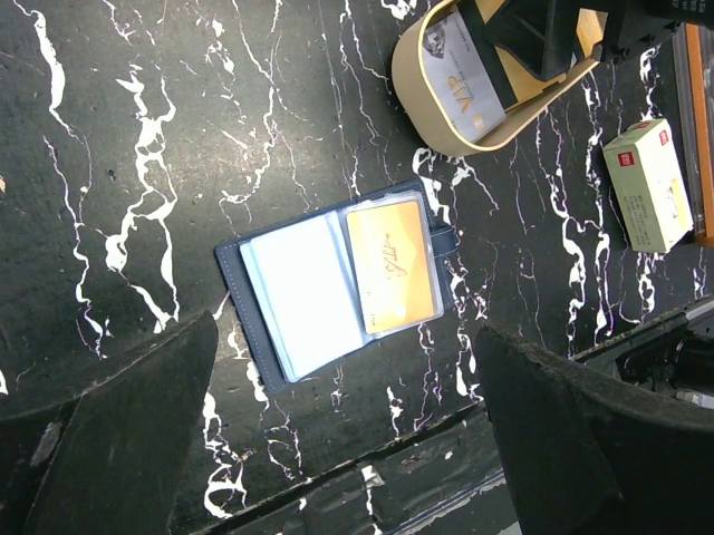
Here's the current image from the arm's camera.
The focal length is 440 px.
Say the depth of the spot at (650, 62). Roughly is fine. 43 cm.
Tell me the distance from the viewpoint to the spot at (230, 394). Roughly is fine. 28 cm.
Which one is closer to the lens, the spot at (556, 307) or the spot at (266, 366), in this image? The spot at (266, 366).
